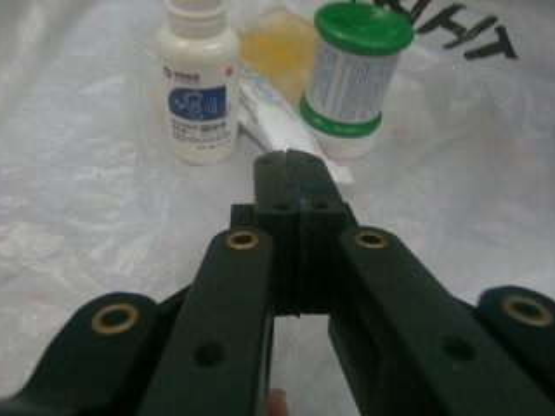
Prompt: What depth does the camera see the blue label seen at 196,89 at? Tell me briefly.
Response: It's 0.144 m away.

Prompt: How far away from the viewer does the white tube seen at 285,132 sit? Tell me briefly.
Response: I'd say 0.166 m.

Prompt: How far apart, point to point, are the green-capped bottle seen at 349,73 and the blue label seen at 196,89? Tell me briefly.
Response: 0.064 m or so.

